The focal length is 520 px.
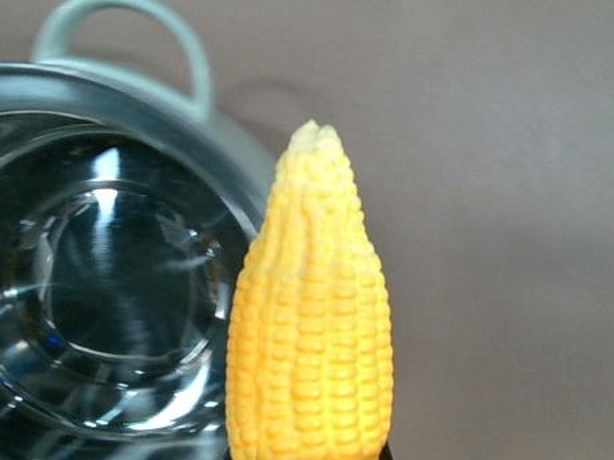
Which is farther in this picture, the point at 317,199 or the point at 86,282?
the point at 86,282

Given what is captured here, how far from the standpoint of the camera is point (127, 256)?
13.10 inches

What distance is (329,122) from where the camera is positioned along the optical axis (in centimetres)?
34.9

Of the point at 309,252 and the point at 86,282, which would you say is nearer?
the point at 309,252

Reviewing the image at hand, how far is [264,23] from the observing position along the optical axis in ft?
1.113

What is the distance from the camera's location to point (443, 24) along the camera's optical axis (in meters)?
0.336

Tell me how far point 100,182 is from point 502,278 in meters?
0.274

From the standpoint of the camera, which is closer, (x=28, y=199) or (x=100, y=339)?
(x=28, y=199)

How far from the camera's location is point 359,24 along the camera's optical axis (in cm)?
33.8

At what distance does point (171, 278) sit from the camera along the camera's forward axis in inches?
13.11

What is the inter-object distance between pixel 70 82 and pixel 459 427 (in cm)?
34.5

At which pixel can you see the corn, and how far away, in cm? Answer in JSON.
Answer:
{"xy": [310, 370], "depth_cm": 11.9}

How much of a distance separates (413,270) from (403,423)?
123 millimetres

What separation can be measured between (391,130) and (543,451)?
280 mm

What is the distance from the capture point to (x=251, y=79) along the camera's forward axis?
1.132 feet

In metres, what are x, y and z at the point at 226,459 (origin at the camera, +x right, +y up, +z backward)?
(-0.022, -0.062, -0.138)

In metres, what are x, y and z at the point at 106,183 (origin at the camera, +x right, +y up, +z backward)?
(-0.118, 0.027, -0.316)

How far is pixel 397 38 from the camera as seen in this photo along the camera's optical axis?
338 millimetres
